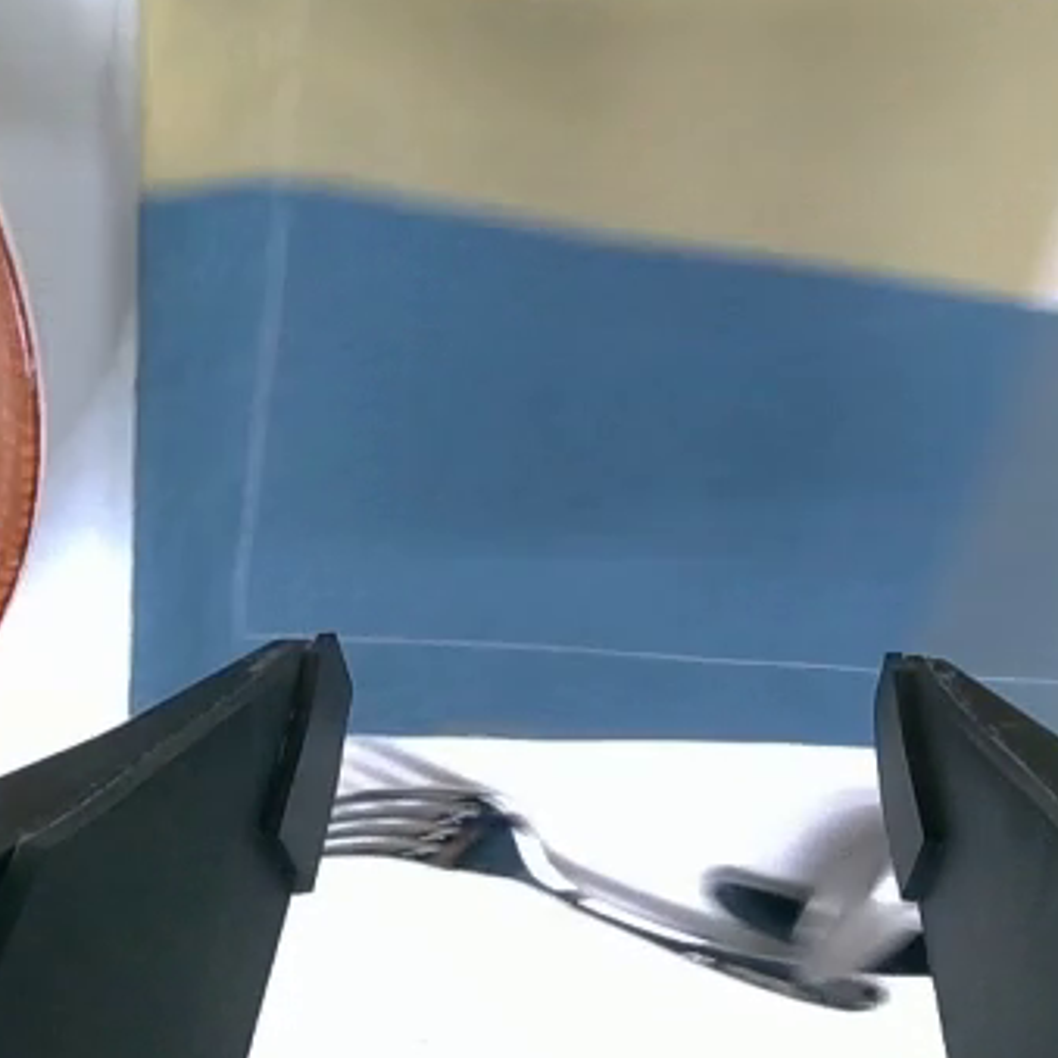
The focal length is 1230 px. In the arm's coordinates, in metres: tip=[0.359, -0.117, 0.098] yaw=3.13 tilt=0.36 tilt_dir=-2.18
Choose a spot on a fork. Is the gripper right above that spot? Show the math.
Fork: pixel (469, 831)
Going straight down, the gripper lands at: (527, 383)
Error right in the image ≈ -0.019 m
Error up in the image ≈ -0.115 m
Image right, in the arm's axes = (cos(yaw), sin(yaw)) = (cos(3.13), sin(3.13)) = (-1.000, 0.012)
Image up, in the arm's axes = (-sin(yaw), cos(yaw)) = (-0.012, -1.000)
Move = error right × image right + error up × image up = -0.019 × (-1.000, 0.012) + (-0.115) × (-0.012, -1.000) = (0.020, 0.115) m
Target = tip + move = (0.359, -0.117) + (0.020, 0.115) = (0.379, -0.002) m
Distance to move = √(0.020² + 0.115²) = 0.117 m
Lined up (within 0.02 m)? 0.117 ≥ 0.02, so no
